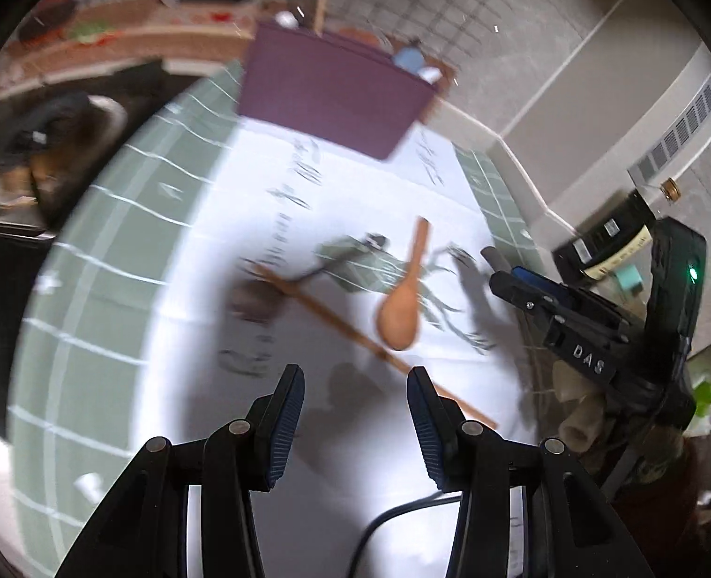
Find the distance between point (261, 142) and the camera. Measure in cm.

23.3 centimeters

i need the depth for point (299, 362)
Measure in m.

0.155 meters

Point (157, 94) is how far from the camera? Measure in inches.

7.7 inches

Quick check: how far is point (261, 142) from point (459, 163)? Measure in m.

0.297 meters

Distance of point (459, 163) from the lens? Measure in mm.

392 millimeters

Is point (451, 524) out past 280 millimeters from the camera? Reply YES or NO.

NO

